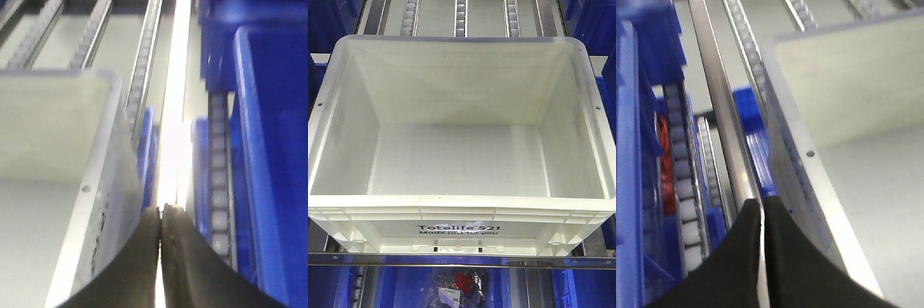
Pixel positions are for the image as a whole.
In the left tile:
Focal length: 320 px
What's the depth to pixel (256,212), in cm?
approx. 28.5 centimeters
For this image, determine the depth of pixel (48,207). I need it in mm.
approx. 485 millimeters
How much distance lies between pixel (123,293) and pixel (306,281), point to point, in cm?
approx. 40.8 centimeters
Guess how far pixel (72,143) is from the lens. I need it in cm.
approx. 41.5 centimeters
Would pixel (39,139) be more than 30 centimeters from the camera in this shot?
yes
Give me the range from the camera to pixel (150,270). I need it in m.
approx. 0.081 meters
